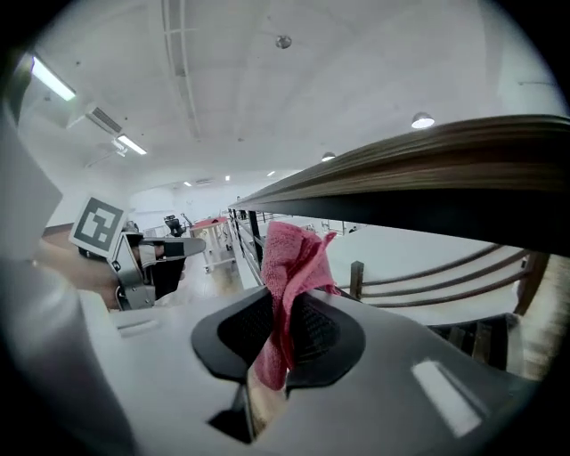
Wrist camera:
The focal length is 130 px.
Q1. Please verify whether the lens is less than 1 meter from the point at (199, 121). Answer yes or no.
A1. No

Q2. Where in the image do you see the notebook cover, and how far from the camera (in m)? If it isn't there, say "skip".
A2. skip

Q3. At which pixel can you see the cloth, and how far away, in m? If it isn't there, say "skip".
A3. (291, 268), 0.1 meters

